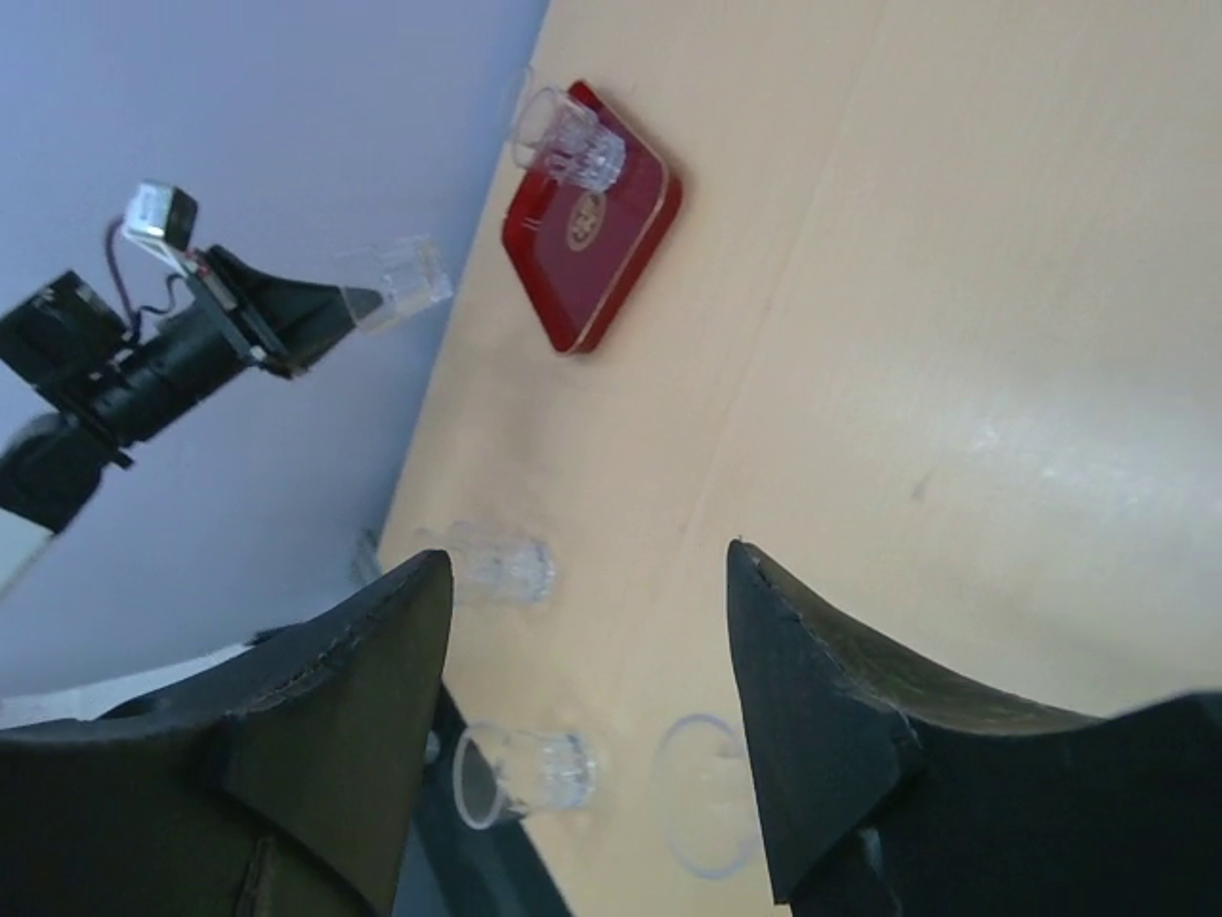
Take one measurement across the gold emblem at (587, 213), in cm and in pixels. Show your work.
Real size ~ 5.1 cm
Edge pixels: (575, 251), (594, 193)
Apparent size = sqrt((594 - 575)**2 + (251 - 193)**2) = 61 px
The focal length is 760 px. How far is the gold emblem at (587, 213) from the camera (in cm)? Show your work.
Depth = focal length * real size / apparent size = 760 * 5.1 / 61 = 63.5 cm
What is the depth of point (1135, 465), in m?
0.265
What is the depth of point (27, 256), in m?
0.705
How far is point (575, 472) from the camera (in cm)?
58.0
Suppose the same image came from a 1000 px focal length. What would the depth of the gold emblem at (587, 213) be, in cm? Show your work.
Depth = focal length * real size / apparent size = 1000 * 5.1 / 61 = 83.6 cm
